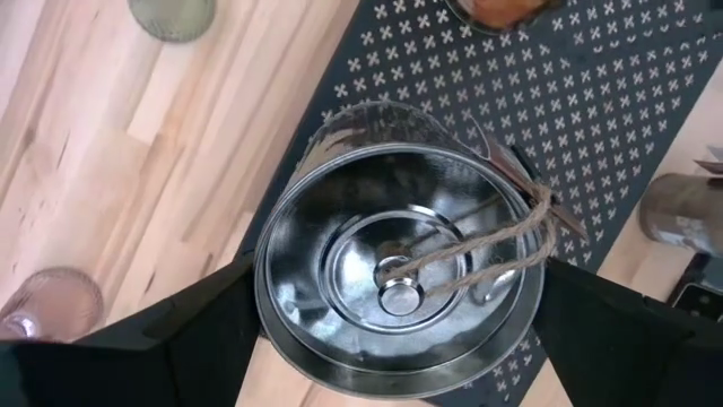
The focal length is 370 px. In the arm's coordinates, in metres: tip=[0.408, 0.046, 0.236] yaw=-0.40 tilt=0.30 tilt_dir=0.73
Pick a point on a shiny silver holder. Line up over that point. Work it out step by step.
Shiny silver holder: pixel (394, 282)
Spot straight below the gripper: (398, 271)
Error right in the picture ≈ -0.004 m
Error up in the picture ≈ 0.002 m
Picture right, in the arm's axes = (cos(yaw), sin(yaw)) = (cos(-0.40), sin(-0.40)) = (0.921, -0.389)
Picture up, in the arm's axes = (-sin(yaw), cos(yaw)) = (0.389, 0.921)
Move = error right × picture right + error up × picture up = -0.004 × (0.921, -0.389) + 0.002 × (0.389, 0.921) = (-0.003, 0.003) m
Goal = tip + move = (0.408, 0.046) + (-0.003, 0.003) = (0.405, 0.049) m
Distance to move = √((-0.003)² + 0.003²) = 0.004 m
Already lined up (within 0.02 m)? 0.004 < 0.02, so yes
